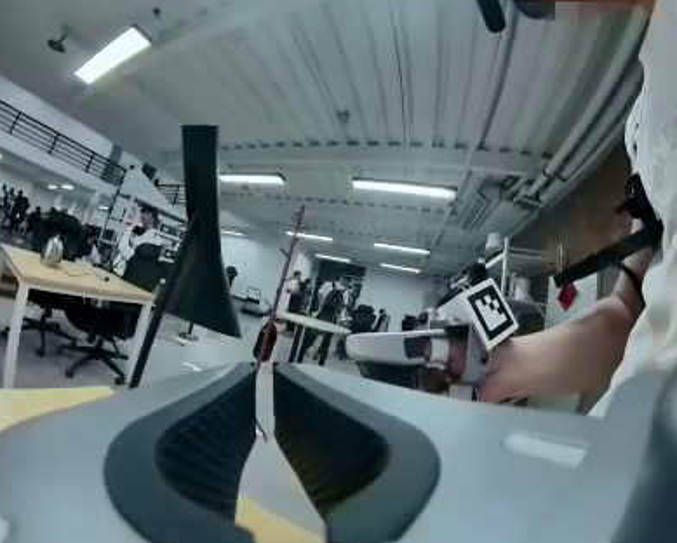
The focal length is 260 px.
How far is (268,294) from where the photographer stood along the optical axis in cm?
539.2

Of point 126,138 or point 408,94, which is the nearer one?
point 408,94

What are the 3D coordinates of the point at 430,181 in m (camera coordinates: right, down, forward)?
(1.269, -1.153, 3.472)

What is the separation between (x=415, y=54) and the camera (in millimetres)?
1582

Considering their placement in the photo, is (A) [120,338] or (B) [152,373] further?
(B) [152,373]

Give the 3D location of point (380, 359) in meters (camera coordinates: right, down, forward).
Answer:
(0.044, 0.088, 0.272)

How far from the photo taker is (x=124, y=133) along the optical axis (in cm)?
287.5

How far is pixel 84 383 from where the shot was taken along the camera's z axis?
1239 millimetres

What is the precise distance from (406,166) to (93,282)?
311.0cm

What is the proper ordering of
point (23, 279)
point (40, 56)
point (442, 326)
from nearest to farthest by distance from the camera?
point (442, 326), point (23, 279), point (40, 56)

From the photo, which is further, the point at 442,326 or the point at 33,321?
the point at 33,321

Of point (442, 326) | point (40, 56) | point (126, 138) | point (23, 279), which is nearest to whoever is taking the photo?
point (442, 326)

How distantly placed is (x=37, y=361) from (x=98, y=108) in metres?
3.36

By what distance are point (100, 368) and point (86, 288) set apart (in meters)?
0.93

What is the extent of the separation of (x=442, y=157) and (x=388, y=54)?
4.316 feet

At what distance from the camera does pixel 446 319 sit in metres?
0.30

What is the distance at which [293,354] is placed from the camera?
3336mm

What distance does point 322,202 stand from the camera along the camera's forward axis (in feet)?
15.35

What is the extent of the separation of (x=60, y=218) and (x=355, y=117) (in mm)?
3018

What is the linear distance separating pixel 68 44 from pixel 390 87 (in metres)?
3.19

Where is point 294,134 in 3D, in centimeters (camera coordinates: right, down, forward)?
(-45.3, -161.9, 284.7)

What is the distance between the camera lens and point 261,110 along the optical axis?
242.5 centimetres

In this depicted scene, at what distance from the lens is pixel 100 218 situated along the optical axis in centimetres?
563.0
